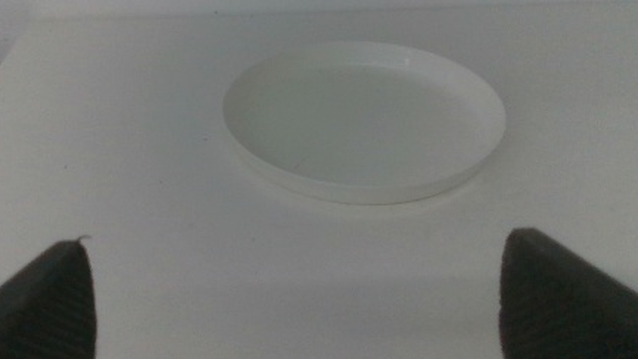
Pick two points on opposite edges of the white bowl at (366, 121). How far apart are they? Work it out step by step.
Actual size ≈ 17.9 cm
Opposite edges: (225, 122), (504, 122)
Size in pixels = 504 − 225 = 279 px
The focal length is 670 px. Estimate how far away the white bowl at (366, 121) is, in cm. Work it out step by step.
Distance from the camera = focal length × actual size ÷ size in pixels = 670 × 17.9 ÷ 279 = 43.0 cm
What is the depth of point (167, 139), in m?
0.445
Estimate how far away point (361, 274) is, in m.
0.339
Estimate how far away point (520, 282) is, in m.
0.110
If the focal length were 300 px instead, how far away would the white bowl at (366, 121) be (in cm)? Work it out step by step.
Distance from the camera = focal length × actual size ÷ size in pixels = 300 × 17.9 ÷ 279 = 19.2 cm
